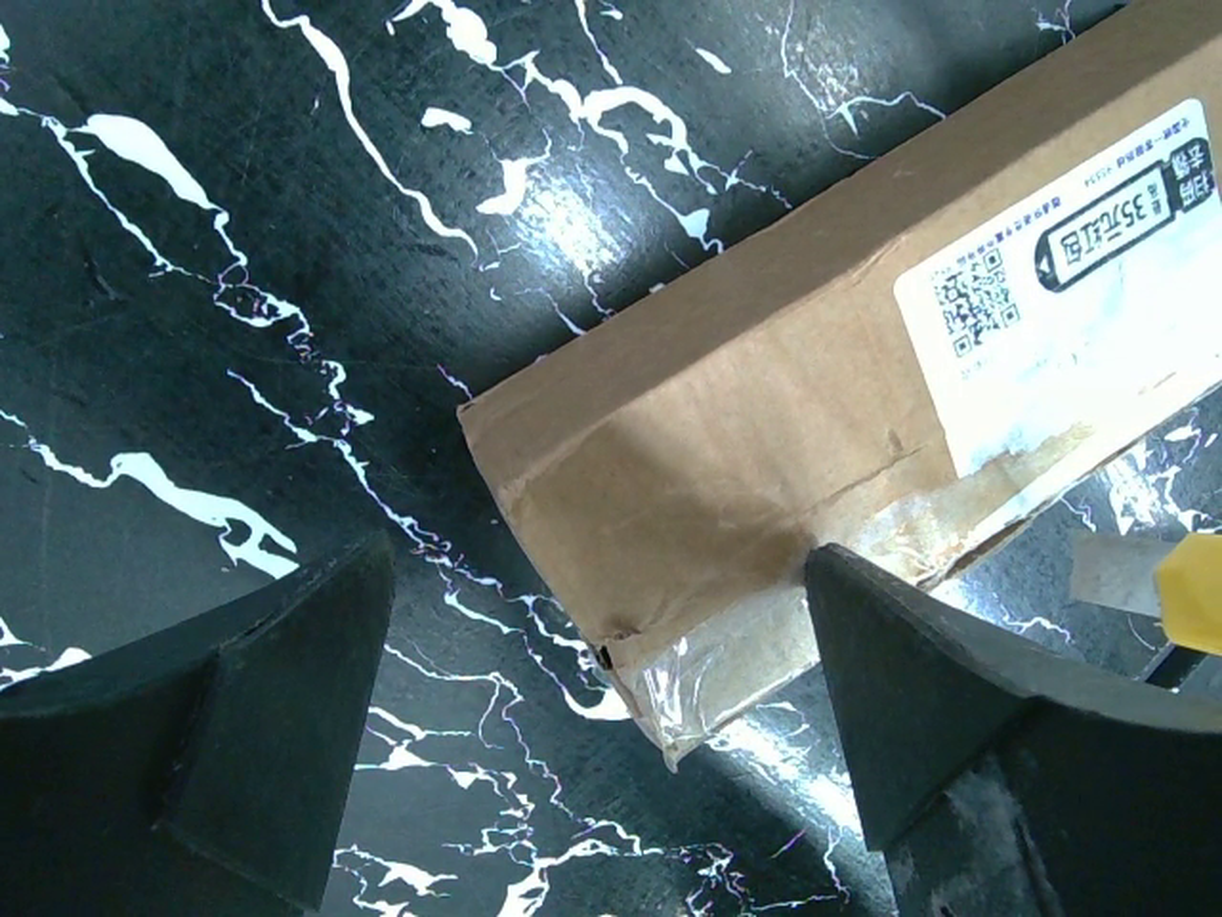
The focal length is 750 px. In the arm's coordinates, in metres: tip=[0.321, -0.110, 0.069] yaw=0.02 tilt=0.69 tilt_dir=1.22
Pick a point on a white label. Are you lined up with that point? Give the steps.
White label: at (1083, 297)
Where the gripper would land if lowered vertically: (604, 562)
Offset right in the picture ≈ 0.101 m
Offset up in the picture ≈ 0.053 m
Picture right, in the arm's axes = (cos(yaw), sin(yaw)) = (cos(0.02), sin(0.02)) = (1.000, 0.020)
Picture up, in the arm's axes = (-sin(yaw), cos(yaw)) = (-0.020, 1.000)
Move = offset right * picture right + offset up * picture up = 0.101 * (1.000, 0.020) + 0.053 * (-0.020, 1.000) = (0.100, 0.055) m
Target = tip + move = (0.321, -0.110) + (0.100, 0.055) = (0.421, -0.055) m
Distance to move = sqrt(0.100^2 + 0.055^2) = 0.114 m
Lined up (within 0.02 m)? 0.114 >= 0.02, so no
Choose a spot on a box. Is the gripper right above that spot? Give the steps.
Box: at (909, 362)
Where the gripper would land if lowered vertically: (604, 562)
Offset right in the picture ≈ 0.059 m
Offset up in the picture ≈ 0.040 m
Picture right, in the arm's axes = (cos(yaw), sin(yaw)) = (cos(0.02), sin(0.02)) = (1.000, 0.020)
Picture up, in the arm's axes = (-sin(yaw), cos(yaw)) = (-0.020, 1.000)
Move = offset right * picture right + offset up * picture up = 0.059 * (1.000, 0.020) + 0.040 * (-0.020, 1.000) = (0.058, 0.041) m
Target = tip + move = (0.321, -0.110) + (0.058, 0.041) = (0.379, -0.069) m
Distance to move = sqrt(0.058^2 + 0.041^2) = 0.071 m
Lined up (within 0.02 m)? 0.071 >= 0.02, so no
